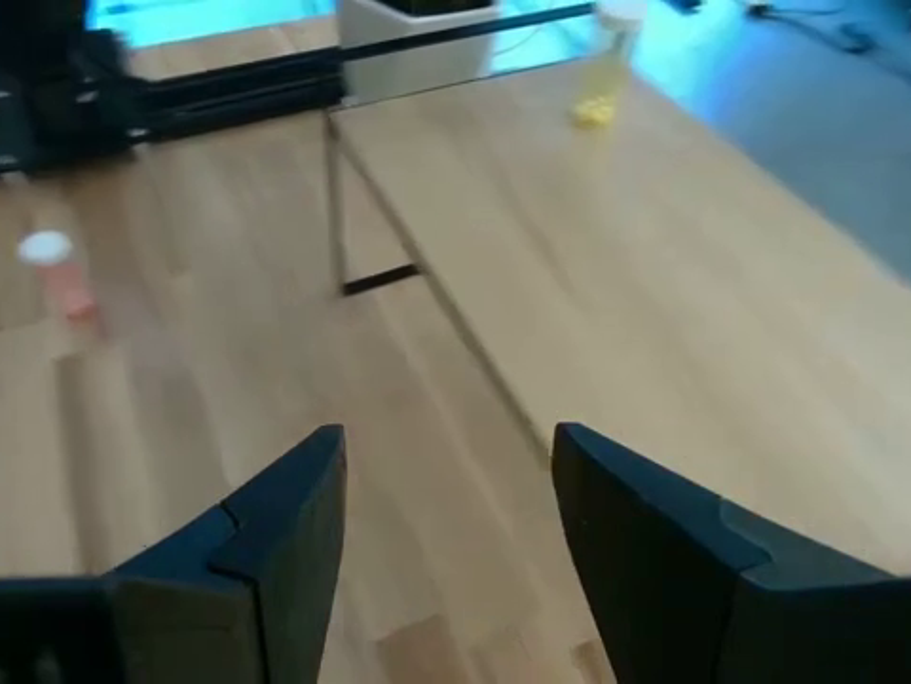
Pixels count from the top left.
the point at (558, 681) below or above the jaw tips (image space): below
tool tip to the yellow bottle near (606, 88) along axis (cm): 30.5
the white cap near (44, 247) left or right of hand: left
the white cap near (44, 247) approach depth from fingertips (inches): 11.7
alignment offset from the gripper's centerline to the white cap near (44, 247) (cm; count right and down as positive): -24.3, 2.6
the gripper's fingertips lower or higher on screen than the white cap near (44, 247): lower
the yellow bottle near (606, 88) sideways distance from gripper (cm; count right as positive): 11.3
